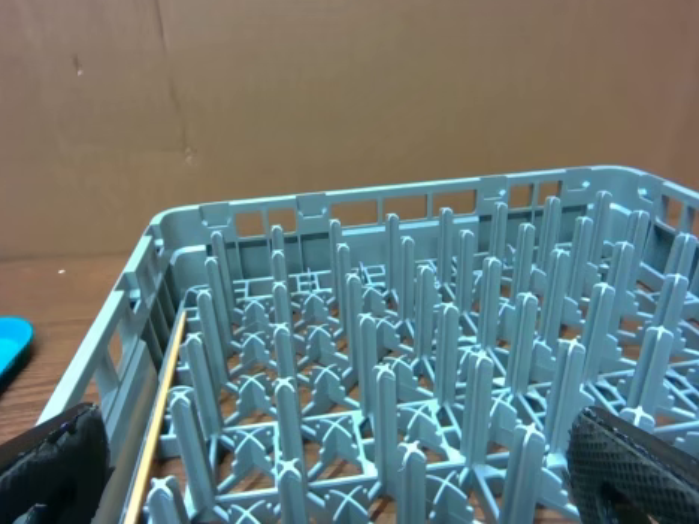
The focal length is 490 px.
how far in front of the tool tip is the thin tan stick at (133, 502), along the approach 113 mm
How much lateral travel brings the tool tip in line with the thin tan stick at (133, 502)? 113 mm left
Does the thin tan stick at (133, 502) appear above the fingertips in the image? no
